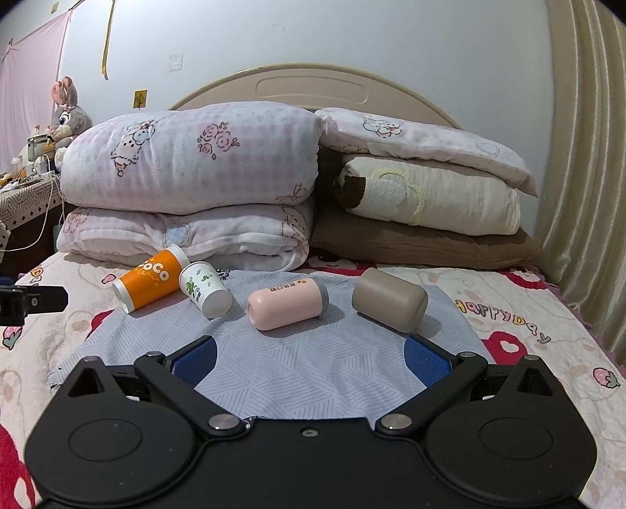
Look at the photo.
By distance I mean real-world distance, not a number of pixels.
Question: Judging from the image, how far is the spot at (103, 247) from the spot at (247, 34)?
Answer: The spot at (103, 247) and the spot at (247, 34) are 96.6 cm apart.

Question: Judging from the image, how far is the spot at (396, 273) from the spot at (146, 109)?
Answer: The spot at (396, 273) and the spot at (146, 109) are 123.7 cm apart.

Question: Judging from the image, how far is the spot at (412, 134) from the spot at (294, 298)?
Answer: The spot at (412, 134) and the spot at (294, 298) are 48.1 cm apart.

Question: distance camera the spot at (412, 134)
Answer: Along the camera's viewing axis, the spot at (412, 134) is 59.8 cm out.

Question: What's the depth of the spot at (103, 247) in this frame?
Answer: Relative to the camera, the spot at (103, 247) sits at a depth of 54.2 cm.

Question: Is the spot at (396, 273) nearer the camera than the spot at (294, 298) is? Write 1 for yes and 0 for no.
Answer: 0

